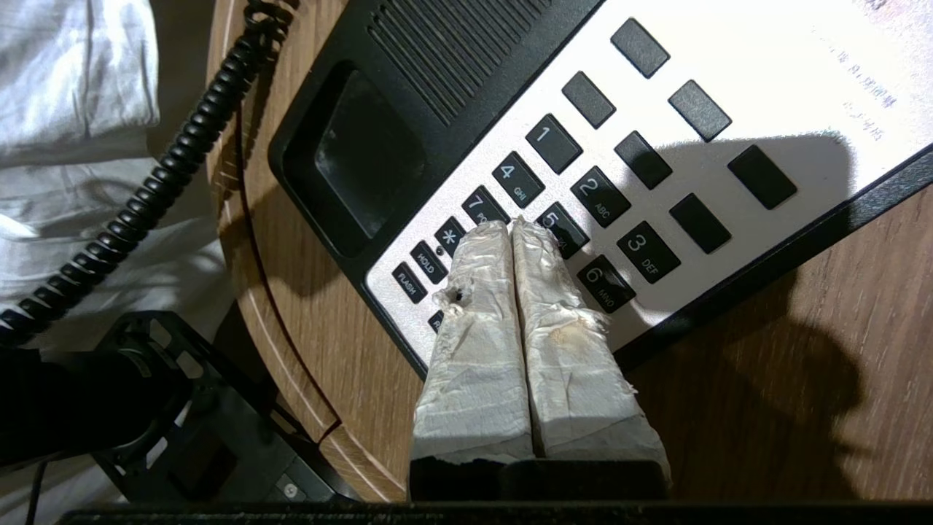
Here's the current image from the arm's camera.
What's the distance to the keys from the camera position?
Approx. 129 mm.
